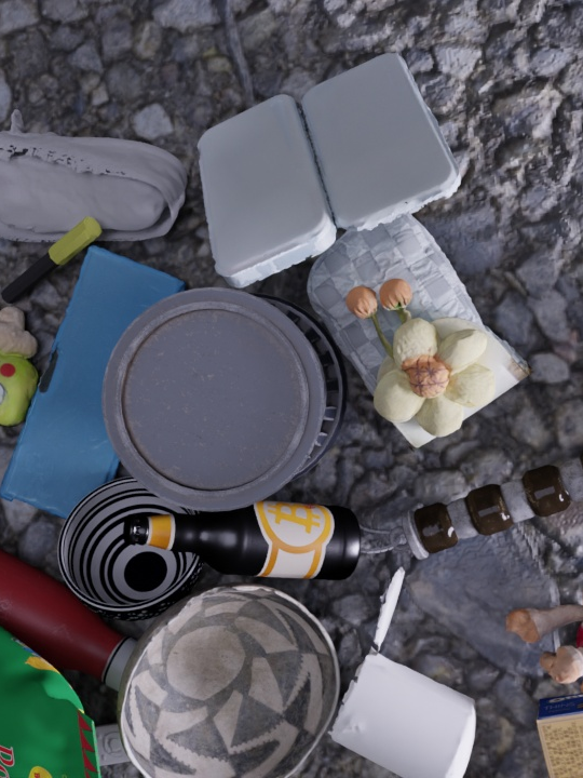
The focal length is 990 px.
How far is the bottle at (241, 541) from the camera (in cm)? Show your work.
Opposite edges: (123, 535), (361, 542)
Real size ≈ 18.5 cm
Size in the image = √((361 − 123)² + (542 − 535)²) = 238 px
Distance from the camera = focal length × real size / size in the image = 990 × 18.5 / 238 = 77.0 cm
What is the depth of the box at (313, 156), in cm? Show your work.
Opposite edges: (206, 220), (434, 117)
Real size ≈ 19.2 cm
Size in the image = √((434 − 206)² + (220 − 117)²) = 250 px
Distance from the camera = focal length × real size / size in the image = 990 × 19.2 / 250 = 76.0 cm
